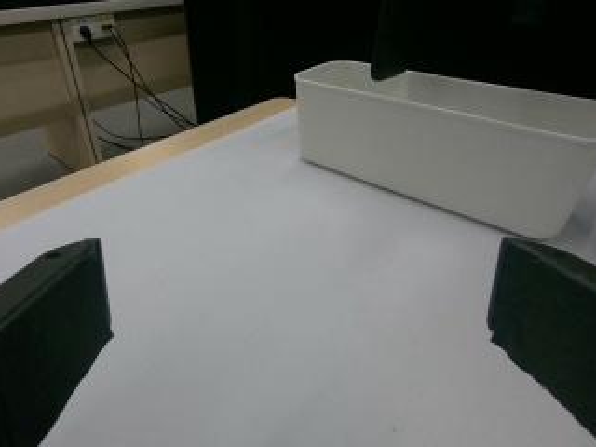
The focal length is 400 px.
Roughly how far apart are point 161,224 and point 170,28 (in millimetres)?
1592

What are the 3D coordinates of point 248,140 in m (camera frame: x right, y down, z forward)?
(-0.065, -0.109, 0.526)

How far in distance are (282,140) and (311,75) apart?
0.324ft

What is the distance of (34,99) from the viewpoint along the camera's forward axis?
1402 mm

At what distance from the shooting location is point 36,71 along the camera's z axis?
1.369 metres

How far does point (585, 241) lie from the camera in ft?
1.186

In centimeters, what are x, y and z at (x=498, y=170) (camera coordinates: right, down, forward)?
(16.0, -4.3, 33.8)

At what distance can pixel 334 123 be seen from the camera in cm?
41.1

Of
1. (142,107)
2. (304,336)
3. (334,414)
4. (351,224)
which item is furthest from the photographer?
(142,107)

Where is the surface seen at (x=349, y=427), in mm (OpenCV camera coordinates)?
(26, 106, 212)

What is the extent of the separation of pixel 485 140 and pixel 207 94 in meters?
1.372

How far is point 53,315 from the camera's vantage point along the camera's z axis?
0.068m

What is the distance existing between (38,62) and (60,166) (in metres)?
0.642

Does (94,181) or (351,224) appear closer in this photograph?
(351,224)

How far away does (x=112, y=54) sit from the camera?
1.530 m

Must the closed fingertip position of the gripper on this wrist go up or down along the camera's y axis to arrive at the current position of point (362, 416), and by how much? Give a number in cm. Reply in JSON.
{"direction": "down", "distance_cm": 9.6}

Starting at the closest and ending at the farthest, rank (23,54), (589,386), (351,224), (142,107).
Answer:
(589,386) → (351,224) → (23,54) → (142,107)

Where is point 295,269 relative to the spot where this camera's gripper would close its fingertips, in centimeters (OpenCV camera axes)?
(-0.4, 2.9, 20.2)

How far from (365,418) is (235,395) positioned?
7.1cm

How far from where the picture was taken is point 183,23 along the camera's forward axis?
168.9 centimetres

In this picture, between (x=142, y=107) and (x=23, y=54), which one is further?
(x=142, y=107)

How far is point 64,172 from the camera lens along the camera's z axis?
1.827m

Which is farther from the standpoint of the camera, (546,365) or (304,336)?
(304,336)

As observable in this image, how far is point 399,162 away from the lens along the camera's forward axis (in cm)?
38.8

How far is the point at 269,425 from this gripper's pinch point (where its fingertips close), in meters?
0.139

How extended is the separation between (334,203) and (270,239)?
0.085 metres

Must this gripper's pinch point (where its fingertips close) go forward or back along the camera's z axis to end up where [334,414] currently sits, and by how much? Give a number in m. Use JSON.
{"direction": "forward", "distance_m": 0.104}
